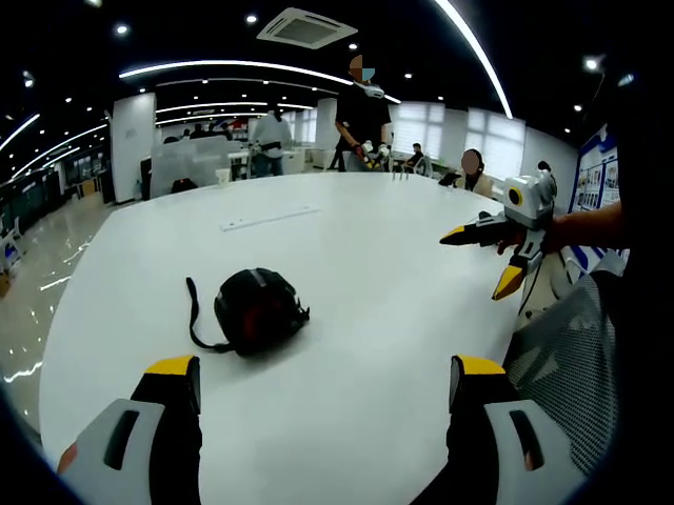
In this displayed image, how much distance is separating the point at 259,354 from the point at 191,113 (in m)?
7.206

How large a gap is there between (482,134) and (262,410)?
6219 mm

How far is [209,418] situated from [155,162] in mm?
1194

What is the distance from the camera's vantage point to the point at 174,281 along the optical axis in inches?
12.68

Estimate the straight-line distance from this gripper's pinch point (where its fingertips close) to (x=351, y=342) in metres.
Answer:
0.152

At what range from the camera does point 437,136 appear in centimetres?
490.7

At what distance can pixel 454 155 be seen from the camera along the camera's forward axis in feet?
15.510

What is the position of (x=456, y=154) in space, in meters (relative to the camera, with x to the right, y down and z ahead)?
(3.220, -2.626, 4.669)

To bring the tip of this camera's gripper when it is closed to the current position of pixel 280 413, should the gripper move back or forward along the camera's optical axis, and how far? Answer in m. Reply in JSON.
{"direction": "forward", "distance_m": 0.056}

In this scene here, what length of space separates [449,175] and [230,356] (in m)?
1.828

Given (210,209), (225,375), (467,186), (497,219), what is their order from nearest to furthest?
1. (225,375)
2. (497,219)
3. (210,209)
4. (467,186)

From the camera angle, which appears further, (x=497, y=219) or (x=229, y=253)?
(x=229, y=253)

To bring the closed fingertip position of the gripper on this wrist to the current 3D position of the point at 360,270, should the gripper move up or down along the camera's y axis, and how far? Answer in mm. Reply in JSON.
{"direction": "up", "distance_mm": 31}

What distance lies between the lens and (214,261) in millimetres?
387

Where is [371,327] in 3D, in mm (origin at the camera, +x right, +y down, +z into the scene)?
(52, 96, 280)

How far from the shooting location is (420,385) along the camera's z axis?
7.96 inches

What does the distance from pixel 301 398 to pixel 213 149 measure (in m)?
1.230

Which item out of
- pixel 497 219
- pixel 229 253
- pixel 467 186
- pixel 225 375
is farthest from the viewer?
pixel 467 186

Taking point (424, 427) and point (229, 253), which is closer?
point (424, 427)

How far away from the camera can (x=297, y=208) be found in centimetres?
68.6

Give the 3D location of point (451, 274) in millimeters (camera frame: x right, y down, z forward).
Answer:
(246, 38, 411)

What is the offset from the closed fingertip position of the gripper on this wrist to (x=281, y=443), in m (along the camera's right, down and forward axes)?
(-0.049, 0.112, 0.028)

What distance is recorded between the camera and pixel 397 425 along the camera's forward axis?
0.535 ft

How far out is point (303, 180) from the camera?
1102mm

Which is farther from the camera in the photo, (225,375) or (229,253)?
(229,253)

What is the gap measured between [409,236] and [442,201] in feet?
2.098

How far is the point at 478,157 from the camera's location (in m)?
1.469
